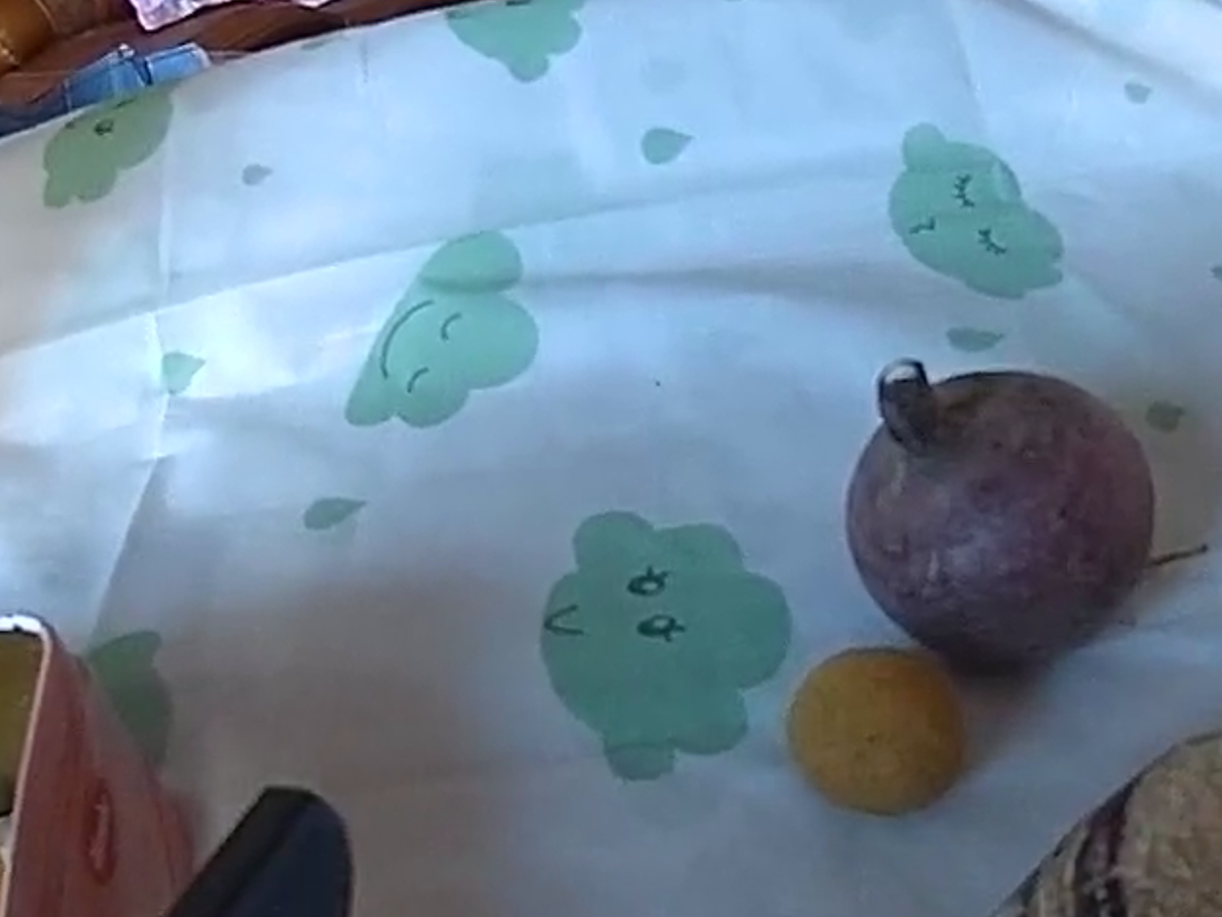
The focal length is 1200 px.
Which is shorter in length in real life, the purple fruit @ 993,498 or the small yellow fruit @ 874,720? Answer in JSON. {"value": "small yellow fruit"}
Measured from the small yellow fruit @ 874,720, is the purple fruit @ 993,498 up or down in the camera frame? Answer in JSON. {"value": "up"}
